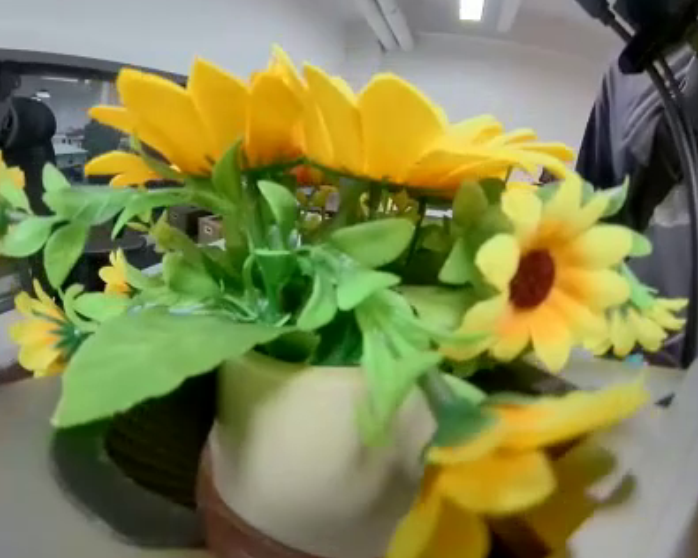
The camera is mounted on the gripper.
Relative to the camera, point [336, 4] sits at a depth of 193.2 centimetres.
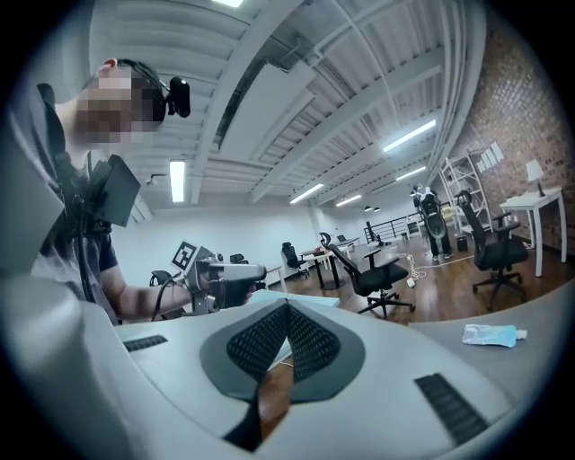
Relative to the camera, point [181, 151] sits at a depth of 172.8 centimetres.
